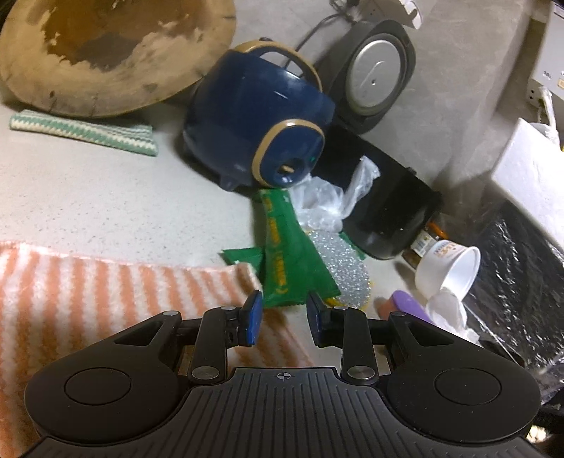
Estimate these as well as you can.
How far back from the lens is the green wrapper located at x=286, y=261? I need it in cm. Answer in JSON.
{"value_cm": 22.3}

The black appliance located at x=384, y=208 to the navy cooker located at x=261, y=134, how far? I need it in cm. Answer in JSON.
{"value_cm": 24.6}

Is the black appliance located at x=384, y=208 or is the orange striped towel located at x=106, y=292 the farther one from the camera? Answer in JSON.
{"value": "black appliance"}

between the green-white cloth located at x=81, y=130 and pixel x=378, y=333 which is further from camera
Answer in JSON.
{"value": "green-white cloth located at x=81, y=130"}

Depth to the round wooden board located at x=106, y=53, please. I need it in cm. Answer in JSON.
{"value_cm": 23.4}

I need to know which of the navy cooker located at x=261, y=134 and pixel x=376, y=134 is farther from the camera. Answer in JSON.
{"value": "pixel x=376, y=134"}

